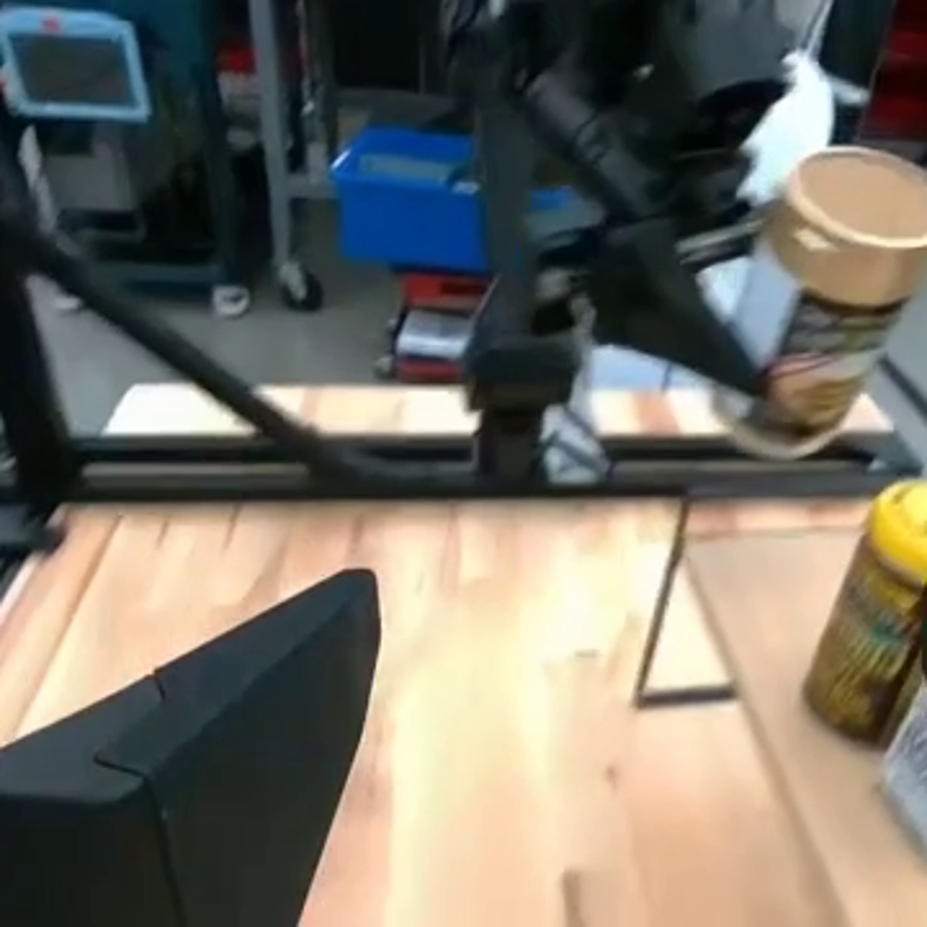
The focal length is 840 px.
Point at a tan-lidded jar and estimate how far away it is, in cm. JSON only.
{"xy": [861, 269], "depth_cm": 27.7}
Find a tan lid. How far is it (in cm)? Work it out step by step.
Position in the image: (833, 215)
Edge pixels: (791, 181), (923, 266)
Span in the image = √((923 − 791)² + (266 − 181)²) = 157 px
True span ≈ 5.4 cm
Depth = focal length × true span ÷ span in the image = 840 × 5.4 ÷ 157 = 28.9 cm
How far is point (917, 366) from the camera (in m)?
2.643
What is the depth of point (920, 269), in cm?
28.6
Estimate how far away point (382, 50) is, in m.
2.950
